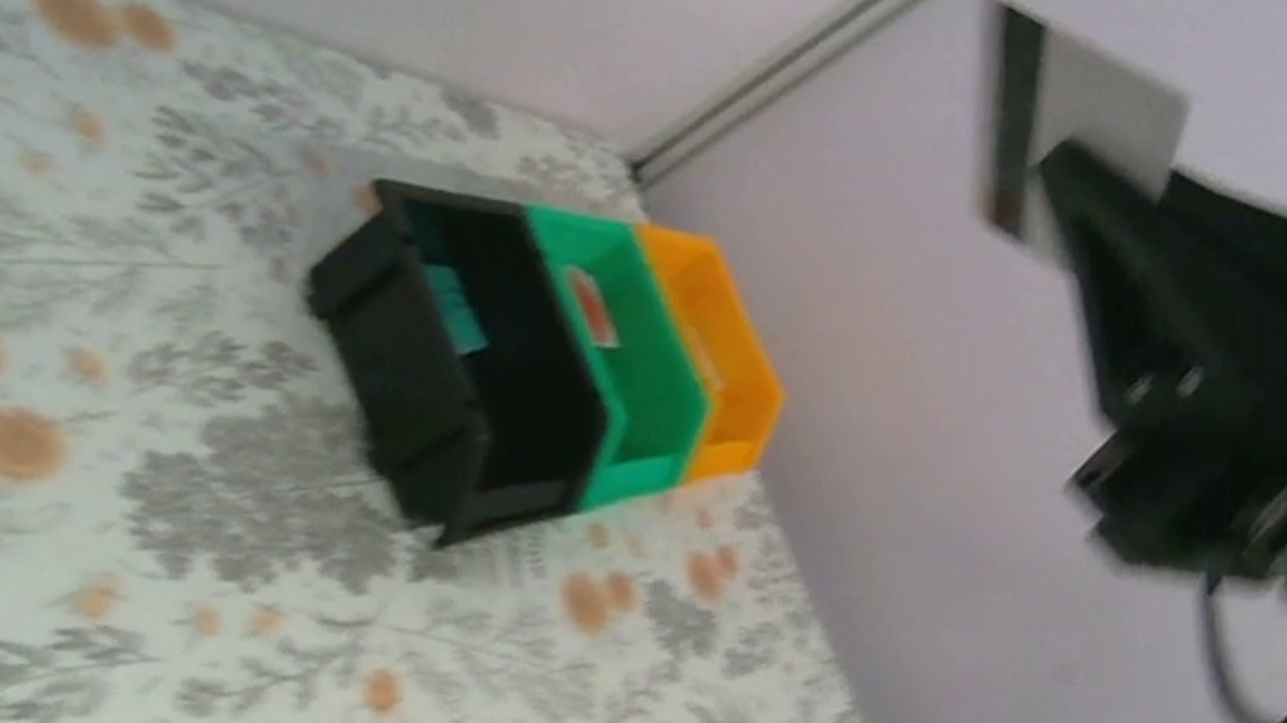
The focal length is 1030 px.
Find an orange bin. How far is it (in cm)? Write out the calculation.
Location: (686, 258)
Edges: (695, 237), (740, 471)
Size in pixels = √((740 − 695)² + (471 − 237)²) = 238 px
Real size ≈ 18.4 cm
Distance from the camera = focal length × real size ÷ size in pixels = 1030 × 18.4 ÷ 238 = 79.6 cm
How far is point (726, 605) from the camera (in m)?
0.772
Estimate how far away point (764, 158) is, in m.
0.930
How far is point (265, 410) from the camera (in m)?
0.498
